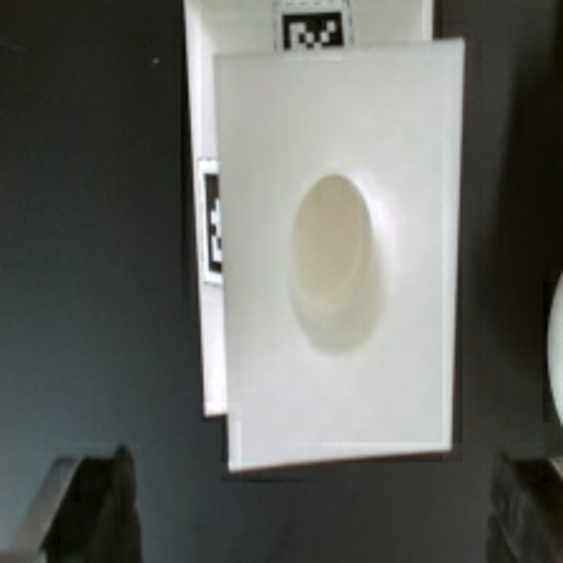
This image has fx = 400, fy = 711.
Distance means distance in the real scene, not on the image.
| the point at (136,260)–the point at (217,255) distance | 0.033 metres |
| depth to the point at (488,277) | 0.163 metres |
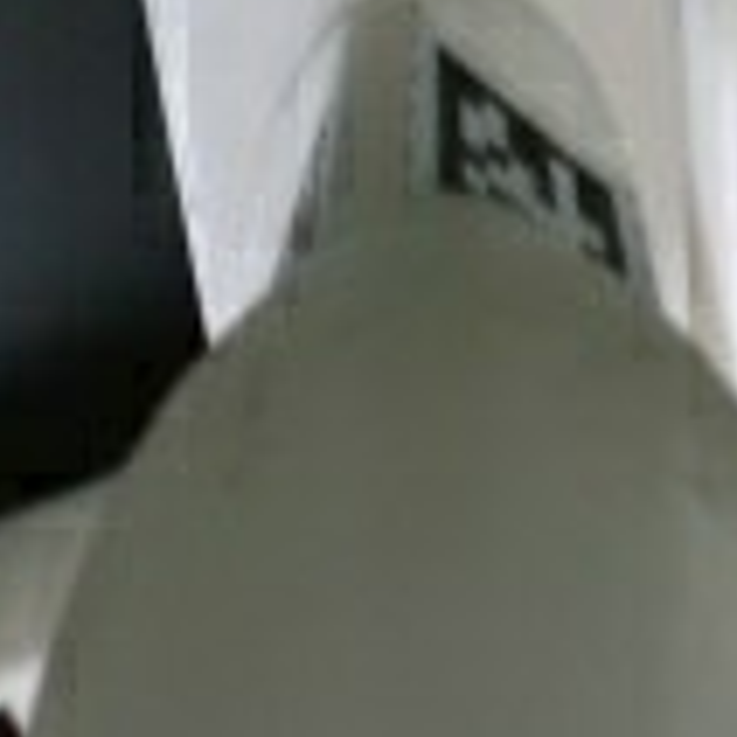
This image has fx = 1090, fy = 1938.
| the point at (344,594)–the point at (594,10) distance | 0.072 metres |
| depth to the point at (420,427) | 0.067 metres |
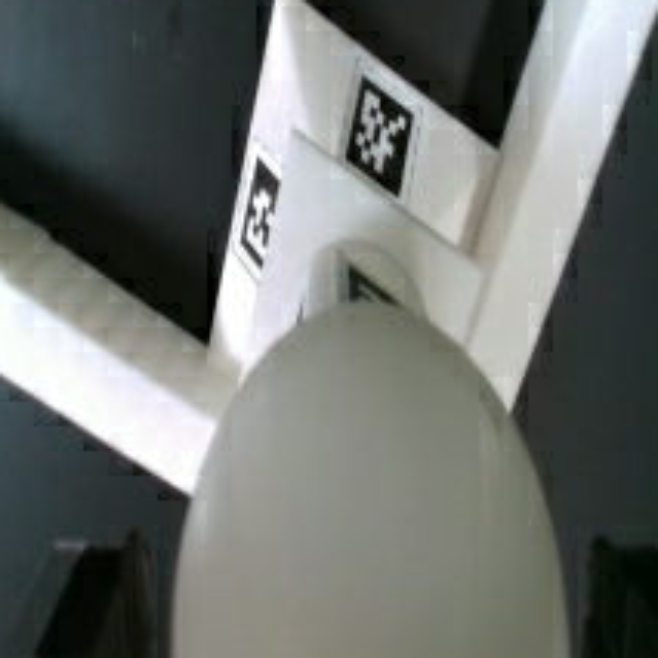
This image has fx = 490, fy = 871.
| the point at (109,81)–the point at (208,239) distance | 0.047 metres |
| depth to the point at (628,362) | 0.205 metres |
